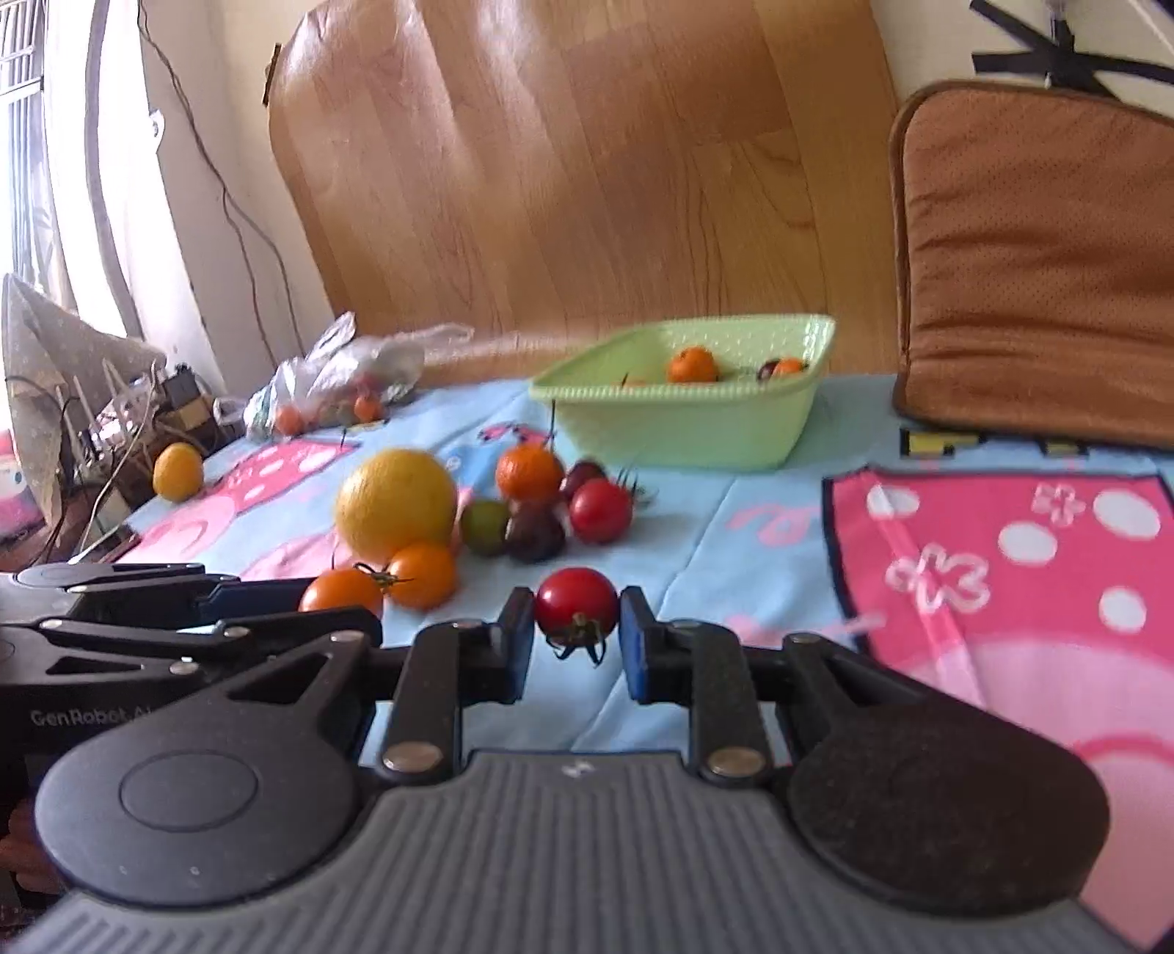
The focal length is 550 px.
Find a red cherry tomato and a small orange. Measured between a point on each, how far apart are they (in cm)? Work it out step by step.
Red cherry tomato: at (601, 505), depth: about 25.0 cm
Small orange: at (422, 568), depth: about 23.8 cm
Offset across the image: about 8.5 cm
Depth offset = 25.0 - 23.8 = 1.2 cm
Straight-line distance = sqrt(offset across the image^2 + depth offset^2) = sqrt(8.5^2 + 1.2^2) = 8.6 cm
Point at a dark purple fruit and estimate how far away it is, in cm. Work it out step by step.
Position in the image: (536, 534)
Edge pixels: (505, 533), (564, 533)
Span in pixels = 564 - 505 = 59 px
Physical span: about 2.7 cm
Distance = focal length * physical span / span in pixels = 550 * 2.7 / 59 = 25.2 cm
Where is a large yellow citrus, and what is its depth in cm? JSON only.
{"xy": [397, 498], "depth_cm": 24.9}
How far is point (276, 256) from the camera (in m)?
0.765
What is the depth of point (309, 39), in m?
0.494
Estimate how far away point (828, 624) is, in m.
0.174
